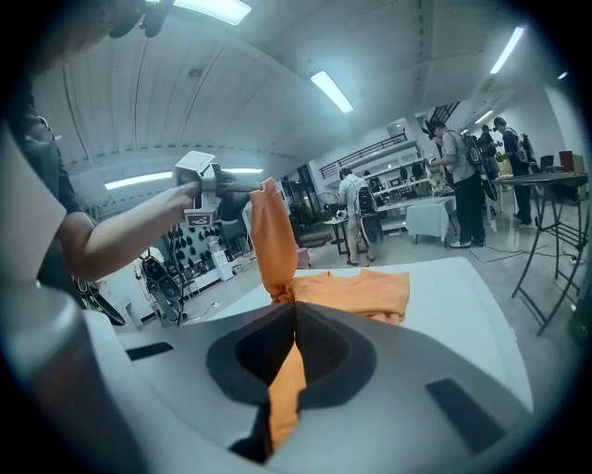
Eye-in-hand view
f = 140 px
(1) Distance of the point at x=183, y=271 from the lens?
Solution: Approx. 3.19 m
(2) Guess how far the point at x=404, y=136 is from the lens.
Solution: Approx. 5.82 m
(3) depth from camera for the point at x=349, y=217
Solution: Approx. 2.04 m
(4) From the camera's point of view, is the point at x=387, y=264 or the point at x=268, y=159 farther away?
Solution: The point at x=268, y=159
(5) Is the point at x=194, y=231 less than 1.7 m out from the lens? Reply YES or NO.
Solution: NO
